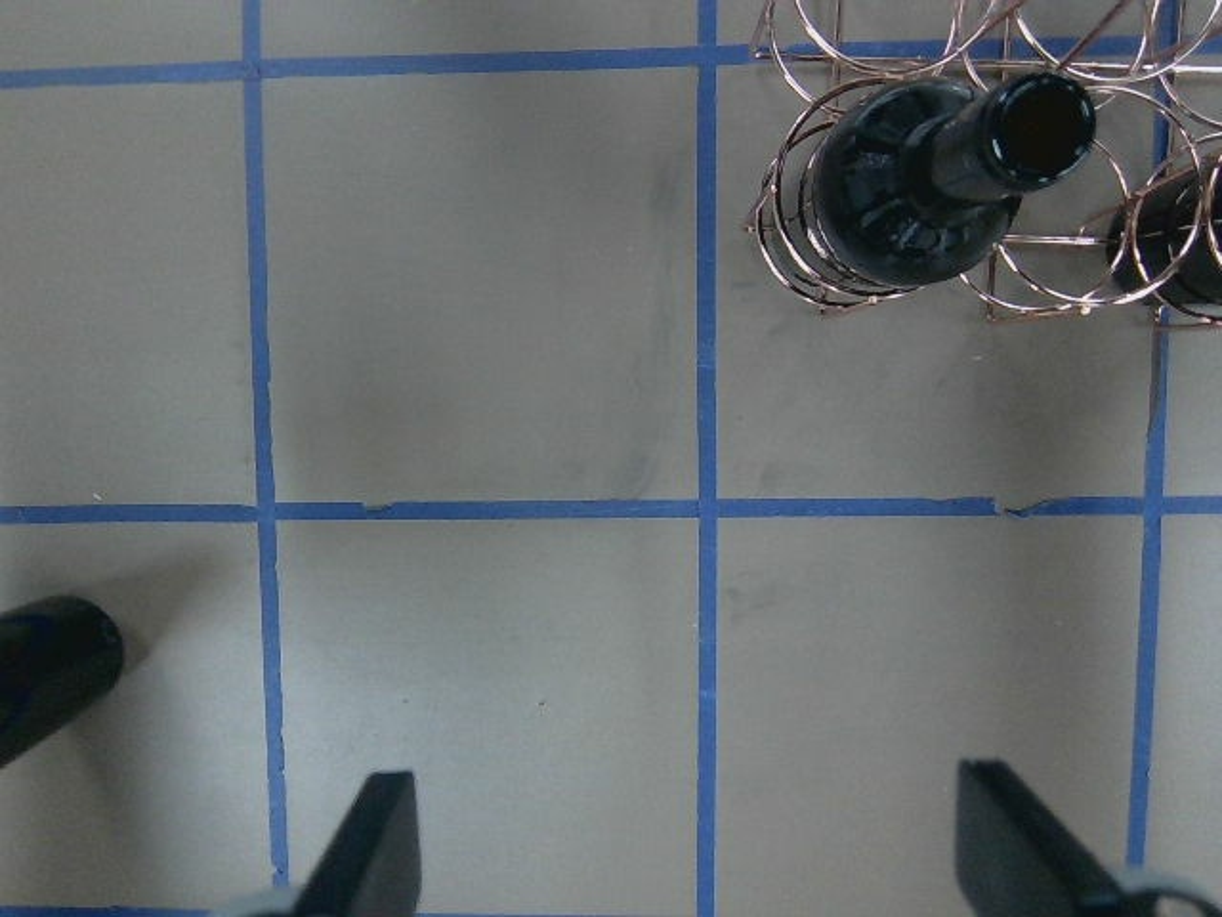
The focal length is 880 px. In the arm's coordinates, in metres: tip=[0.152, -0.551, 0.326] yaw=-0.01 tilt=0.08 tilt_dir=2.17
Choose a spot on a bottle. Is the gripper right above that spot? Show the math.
Bottle: pixel (927, 170)
Where the gripper would land: (668, 550)
Offset right in the picture: about 0.079 m
Offset up in the picture: about 0.142 m
Picture right, in the arm's axes = (cos(yaw), sin(yaw)) = (cos(-0.01), sin(-0.01)) = (1.000, -0.010)
Picture up, in the arm's axes = (-sin(yaw), cos(yaw)) = (0.010, 1.000)
Move = offset right * picture right + offset up * picture up = 0.079 * (1.000, -0.010) + 0.142 * (0.010, 1.000) = (0.080, 0.141) m
Goal = tip + move = (0.152, -0.551) + (0.080, 0.141) = (0.232, -0.410) m
Length of the move = sqrt(0.080^2 + 0.141^2) = 0.162 m
Lined up (within 0.02 m)? 0.162 >= 0.02, so no
